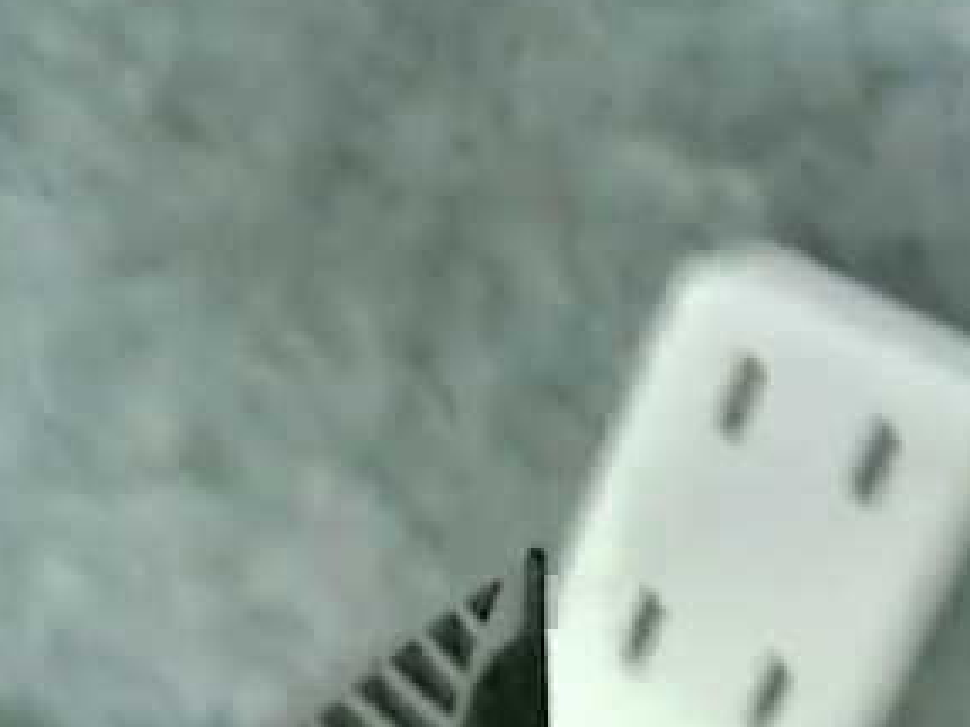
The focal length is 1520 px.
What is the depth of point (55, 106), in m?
0.162
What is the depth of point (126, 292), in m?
0.161
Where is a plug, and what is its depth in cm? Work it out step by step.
Location: (806, 461)
Endpoints: (586, 505), (913, 661)
Apparent size = sqrt((913 - 586)**2 + (661 - 505)**2) = 362 px
Real size ~ 3.2 cm
Distance = focal length * real size / apparent size = 1520 * 3.2 / 362 = 13.4 cm
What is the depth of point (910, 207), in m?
0.141
